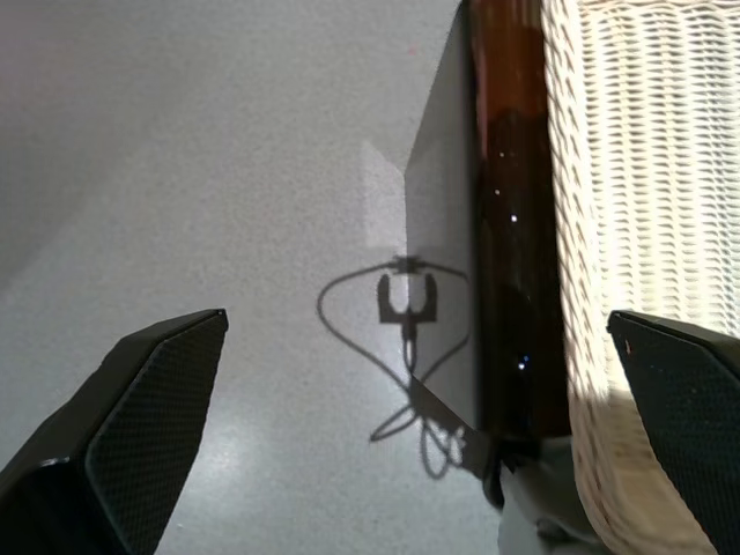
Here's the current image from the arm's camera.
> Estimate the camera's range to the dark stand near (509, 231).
26cm
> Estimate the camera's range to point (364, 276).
63cm
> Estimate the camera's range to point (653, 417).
9cm
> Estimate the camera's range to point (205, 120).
69cm
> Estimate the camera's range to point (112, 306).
69cm
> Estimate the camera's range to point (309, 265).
65cm
